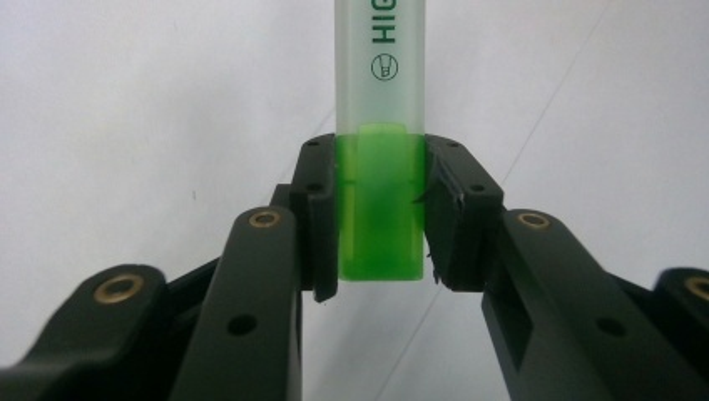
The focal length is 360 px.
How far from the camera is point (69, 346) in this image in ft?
0.16

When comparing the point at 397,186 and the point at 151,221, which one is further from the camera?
the point at 151,221

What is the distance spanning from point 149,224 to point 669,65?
28.3 centimetres

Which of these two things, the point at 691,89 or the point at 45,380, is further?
the point at 691,89

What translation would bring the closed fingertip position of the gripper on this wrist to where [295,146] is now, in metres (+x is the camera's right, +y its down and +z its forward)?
(-0.035, -0.023, 0.078)

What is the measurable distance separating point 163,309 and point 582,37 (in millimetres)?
237

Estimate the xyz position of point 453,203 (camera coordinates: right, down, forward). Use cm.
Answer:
(2.3, 0.0, 8.3)

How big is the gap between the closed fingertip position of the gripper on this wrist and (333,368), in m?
0.10

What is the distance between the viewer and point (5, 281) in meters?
0.17

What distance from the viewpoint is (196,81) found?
19.4 cm

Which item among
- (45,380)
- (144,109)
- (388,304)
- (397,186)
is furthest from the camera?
(144,109)

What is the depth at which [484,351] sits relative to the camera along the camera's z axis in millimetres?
162

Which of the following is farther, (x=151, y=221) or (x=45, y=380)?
(x=151, y=221)

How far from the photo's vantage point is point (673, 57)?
19.6cm

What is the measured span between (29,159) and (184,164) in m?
0.08

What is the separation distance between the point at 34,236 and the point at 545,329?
0.22 m

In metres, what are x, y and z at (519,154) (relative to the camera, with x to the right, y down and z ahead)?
(0.083, -0.023, 0.183)

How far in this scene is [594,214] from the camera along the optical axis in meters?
0.17

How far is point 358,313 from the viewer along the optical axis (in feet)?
0.54

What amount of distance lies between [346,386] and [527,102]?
166 mm

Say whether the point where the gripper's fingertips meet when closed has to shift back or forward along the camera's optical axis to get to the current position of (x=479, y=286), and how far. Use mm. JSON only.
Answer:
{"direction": "back", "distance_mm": 18}

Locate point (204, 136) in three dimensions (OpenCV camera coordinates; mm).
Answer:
(-77, -33, 186)

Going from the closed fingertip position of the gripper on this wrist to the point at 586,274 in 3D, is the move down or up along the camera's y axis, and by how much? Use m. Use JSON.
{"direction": "down", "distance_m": 0.018}

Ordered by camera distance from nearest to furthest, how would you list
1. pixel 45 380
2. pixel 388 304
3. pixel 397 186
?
pixel 45 380
pixel 397 186
pixel 388 304

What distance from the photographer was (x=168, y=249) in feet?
0.56

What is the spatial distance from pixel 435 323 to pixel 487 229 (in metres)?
0.10

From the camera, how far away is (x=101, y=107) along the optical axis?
18.9cm
